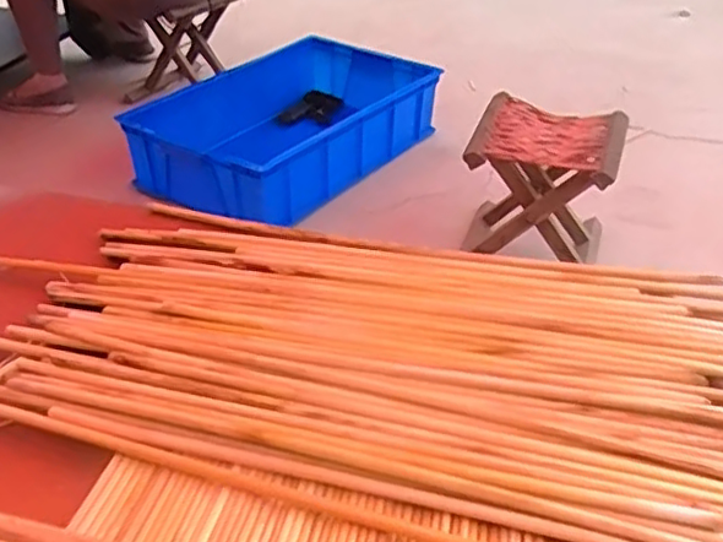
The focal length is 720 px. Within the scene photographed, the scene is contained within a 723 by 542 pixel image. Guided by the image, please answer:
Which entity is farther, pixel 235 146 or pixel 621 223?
pixel 235 146

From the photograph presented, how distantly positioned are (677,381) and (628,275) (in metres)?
0.14

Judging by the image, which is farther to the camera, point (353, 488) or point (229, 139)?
point (229, 139)

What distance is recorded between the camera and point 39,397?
525mm

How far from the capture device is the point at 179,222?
744 millimetres

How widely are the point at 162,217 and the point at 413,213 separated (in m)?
0.82

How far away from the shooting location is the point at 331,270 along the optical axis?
64.5 centimetres

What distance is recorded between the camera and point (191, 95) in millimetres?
1695

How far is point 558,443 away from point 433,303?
170mm

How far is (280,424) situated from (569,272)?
305 millimetres

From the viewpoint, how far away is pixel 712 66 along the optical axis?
227.6cm

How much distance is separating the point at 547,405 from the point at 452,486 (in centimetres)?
9.8

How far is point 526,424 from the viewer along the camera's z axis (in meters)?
0.49

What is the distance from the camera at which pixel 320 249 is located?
2.225 feet

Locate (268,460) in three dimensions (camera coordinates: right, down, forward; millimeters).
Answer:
(-61, 125, 478)

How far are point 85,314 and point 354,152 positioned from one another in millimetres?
1037

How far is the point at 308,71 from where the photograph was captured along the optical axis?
1895 millimetres

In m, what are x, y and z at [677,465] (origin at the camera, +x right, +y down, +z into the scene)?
(0.201, 0.124, 0.460)

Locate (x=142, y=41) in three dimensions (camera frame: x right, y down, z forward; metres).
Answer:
(-0.694, -0.729, 2.293)

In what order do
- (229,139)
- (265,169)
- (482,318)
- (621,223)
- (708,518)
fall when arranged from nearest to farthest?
(708,518) → (482,318) → (265,169) → (621,223) → (229,139)

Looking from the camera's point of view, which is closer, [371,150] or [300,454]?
[300,454]

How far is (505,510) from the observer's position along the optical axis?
0.45 meters

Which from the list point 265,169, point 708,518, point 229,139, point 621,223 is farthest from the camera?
point 229,139
